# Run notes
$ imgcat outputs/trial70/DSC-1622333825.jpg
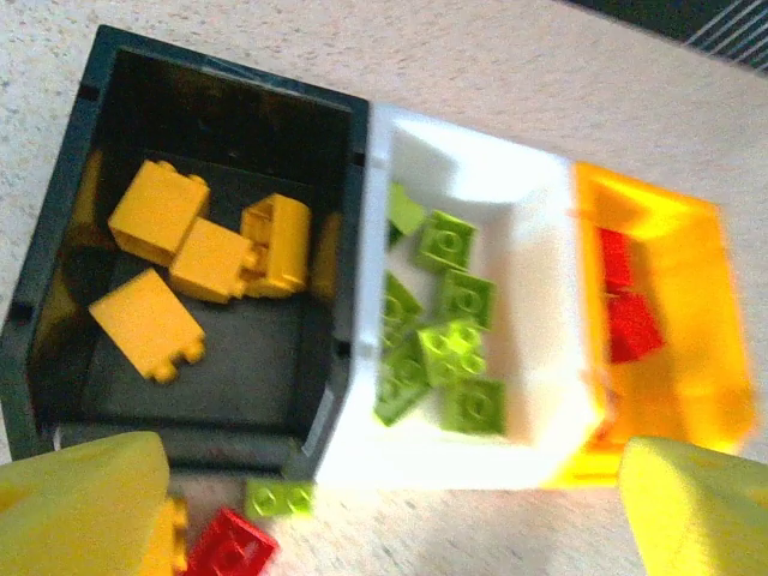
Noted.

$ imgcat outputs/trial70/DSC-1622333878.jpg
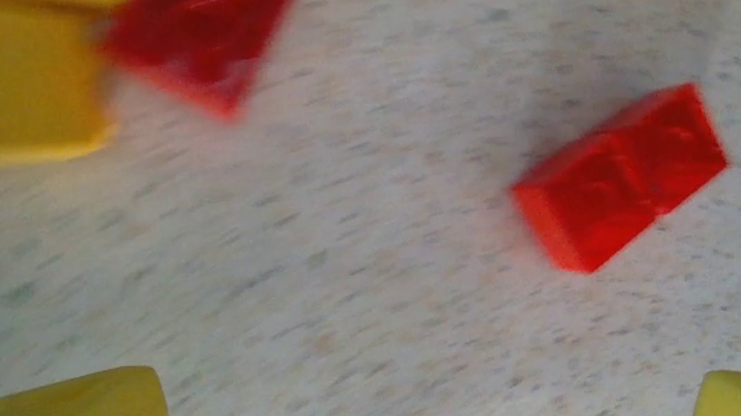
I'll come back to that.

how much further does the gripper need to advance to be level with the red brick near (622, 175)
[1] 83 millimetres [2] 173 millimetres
[1] 83 millimetres
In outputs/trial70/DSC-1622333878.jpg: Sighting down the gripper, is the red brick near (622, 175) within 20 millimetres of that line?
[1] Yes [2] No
[2] No
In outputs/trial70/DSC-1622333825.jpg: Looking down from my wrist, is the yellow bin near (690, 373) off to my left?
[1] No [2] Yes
[1] No
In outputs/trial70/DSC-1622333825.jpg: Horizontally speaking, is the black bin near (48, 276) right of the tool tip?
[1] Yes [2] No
[2] No
